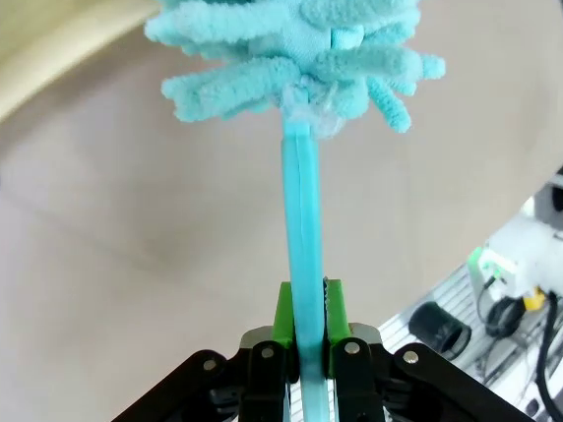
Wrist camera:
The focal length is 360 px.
| distance from camera to the point at (x=296, y=177) (m) | 0.101 |
| viewer distance to the point at (x=542, y=145) (m) | 0.450 |
| the point at (x=39, y=215) depth estimate (m) | 0.264 |
| camera-to-point at (x=6, y=322) distance (m) | 0.271 |
